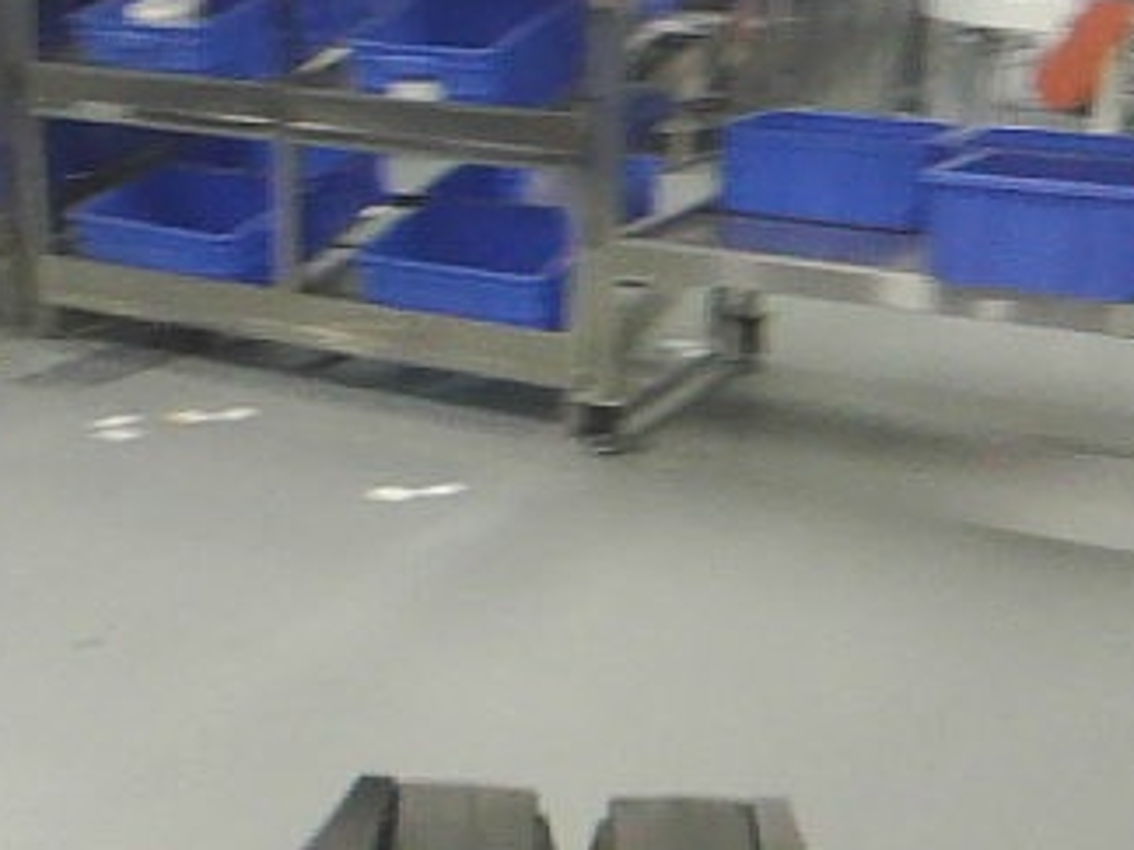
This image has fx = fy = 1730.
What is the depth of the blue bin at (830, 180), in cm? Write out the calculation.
Actual size ≈ 18.5 cm
Endpoints: (826, 223), (838, 115)
Size in pixels = √((838 − 826)² + (223 − 115)²) = 109 px
Distance = focal length × actual size ÷ size in pixels = 1730 × 18.5 ÷ 109 = 293.6 cm
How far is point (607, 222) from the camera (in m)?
2.91
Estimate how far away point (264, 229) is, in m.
3.30
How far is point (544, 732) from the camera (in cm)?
207.9
